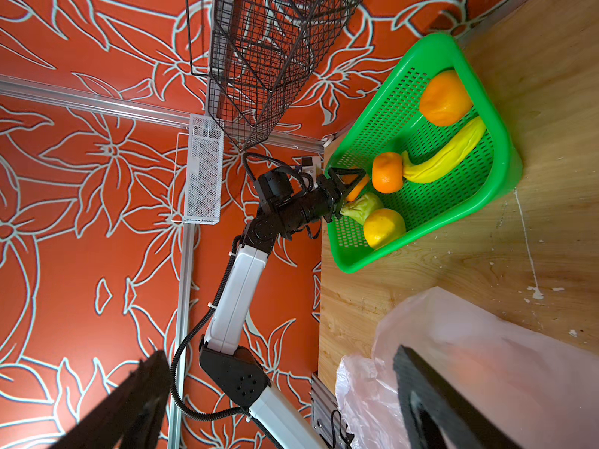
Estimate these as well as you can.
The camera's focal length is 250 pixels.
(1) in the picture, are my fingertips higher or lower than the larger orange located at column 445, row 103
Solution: lower
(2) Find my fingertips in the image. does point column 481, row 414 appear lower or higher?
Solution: lower
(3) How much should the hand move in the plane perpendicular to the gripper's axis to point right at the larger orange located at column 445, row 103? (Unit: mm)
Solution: 250 mm to the right, then 61 mm up
